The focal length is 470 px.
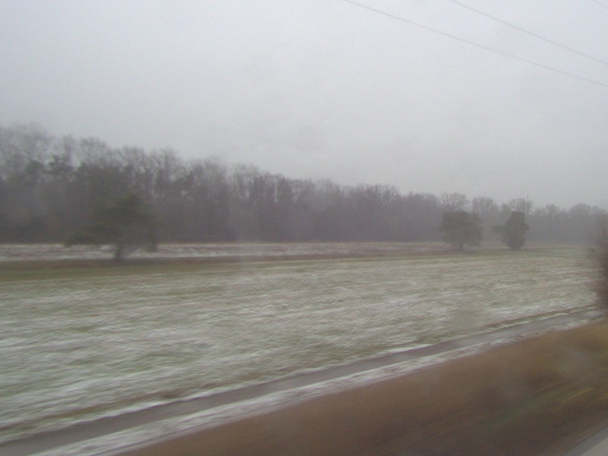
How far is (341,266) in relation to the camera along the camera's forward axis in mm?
57662

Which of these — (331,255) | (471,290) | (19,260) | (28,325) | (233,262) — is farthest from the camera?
(331,255)

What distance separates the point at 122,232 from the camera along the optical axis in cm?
5431

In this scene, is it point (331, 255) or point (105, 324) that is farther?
point (331, 255)

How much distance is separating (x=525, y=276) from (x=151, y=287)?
36963 millimetres

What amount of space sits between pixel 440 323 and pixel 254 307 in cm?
1088

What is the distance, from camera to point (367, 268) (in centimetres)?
5588

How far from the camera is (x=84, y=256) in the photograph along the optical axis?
211 feet

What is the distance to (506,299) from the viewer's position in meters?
31.7

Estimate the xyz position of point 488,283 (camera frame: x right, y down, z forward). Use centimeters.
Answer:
(1643, 476, 4104)

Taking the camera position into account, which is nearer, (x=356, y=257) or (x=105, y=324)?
(x=105, y=324)

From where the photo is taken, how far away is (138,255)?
61.3 m

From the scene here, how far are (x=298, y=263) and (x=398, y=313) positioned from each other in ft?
118

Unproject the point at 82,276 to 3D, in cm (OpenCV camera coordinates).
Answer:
(-1918, 411, 4230)

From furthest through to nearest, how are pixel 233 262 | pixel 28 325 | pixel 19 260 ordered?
1. pixel 233 262
2. pixel 19 260
3. pixel 28 325

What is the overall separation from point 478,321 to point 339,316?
7136 mm

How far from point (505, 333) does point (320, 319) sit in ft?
29.5

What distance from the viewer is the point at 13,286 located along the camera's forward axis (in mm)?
36030

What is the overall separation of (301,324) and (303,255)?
4986 centimetres

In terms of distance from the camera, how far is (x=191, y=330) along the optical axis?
70.8 feet

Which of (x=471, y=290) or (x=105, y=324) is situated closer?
(x=105, y=324)

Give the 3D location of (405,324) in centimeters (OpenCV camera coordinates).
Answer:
(497, 451, 2264)

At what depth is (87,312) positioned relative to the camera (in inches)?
1029
